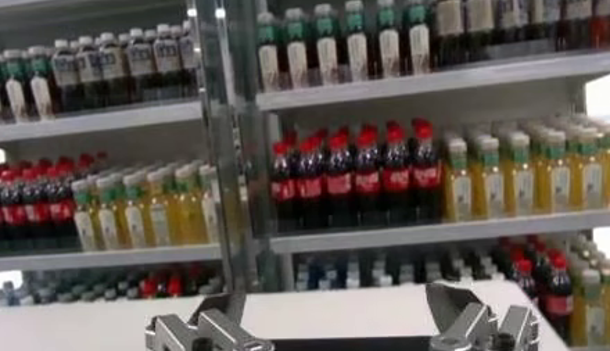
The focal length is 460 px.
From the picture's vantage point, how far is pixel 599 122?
43.97 inches

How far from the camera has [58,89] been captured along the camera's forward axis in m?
1.29

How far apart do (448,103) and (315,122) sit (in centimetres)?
41.1

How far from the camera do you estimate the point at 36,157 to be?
1.63 meters

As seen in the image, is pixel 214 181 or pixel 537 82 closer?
pixel 214 181

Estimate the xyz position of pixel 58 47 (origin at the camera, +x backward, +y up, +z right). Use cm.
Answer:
(-125.3, 33.4, -64.7)

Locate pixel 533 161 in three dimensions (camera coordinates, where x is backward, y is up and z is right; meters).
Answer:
(-1.073, 0.033, 0.545)

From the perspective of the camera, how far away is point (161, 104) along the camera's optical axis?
1216 mm

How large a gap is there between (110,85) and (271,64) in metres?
0.44

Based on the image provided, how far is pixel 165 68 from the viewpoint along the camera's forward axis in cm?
122.0

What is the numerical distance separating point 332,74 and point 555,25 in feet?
1.74

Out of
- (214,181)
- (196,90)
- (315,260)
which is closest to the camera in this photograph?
(214,181)

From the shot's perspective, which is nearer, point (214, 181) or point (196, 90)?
point (214, 181)

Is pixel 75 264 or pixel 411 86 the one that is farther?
pixel 75 264

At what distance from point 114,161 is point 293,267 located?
71.3 centimetres

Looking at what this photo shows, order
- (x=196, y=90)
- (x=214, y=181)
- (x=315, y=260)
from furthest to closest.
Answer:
(x=315, y=260)
(x=196, y=90)
(x=214, y=181)

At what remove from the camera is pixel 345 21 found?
45.37 inches

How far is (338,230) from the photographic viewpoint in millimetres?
1142

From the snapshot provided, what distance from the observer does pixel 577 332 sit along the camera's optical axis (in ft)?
3.45

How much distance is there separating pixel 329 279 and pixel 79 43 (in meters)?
0.91

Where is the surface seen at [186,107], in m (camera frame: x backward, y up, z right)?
(-1.186, 0.170, -0.298)

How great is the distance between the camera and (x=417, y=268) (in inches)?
49.65

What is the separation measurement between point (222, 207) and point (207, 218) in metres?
0.15
